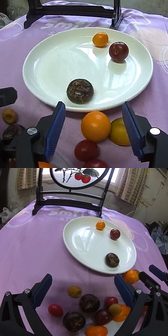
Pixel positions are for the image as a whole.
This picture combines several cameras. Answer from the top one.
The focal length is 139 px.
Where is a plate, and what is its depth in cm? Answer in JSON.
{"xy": [39, 78], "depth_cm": 25.5}
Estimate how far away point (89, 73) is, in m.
0.270
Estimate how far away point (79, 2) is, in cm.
106.3
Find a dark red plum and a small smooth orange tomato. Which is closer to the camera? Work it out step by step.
Dark red plum: pixel (118, 51), depth ≈ 27.1 cm
Small smooth orange tomato: pixel (100, 39), depth ≈ 32.1 cm
Compare the depths: 27.1 < 32.1
Closer to the camera: dark red plum
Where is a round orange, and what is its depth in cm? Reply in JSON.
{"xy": [95, 126], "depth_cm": 14.8}
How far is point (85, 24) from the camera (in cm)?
44.3
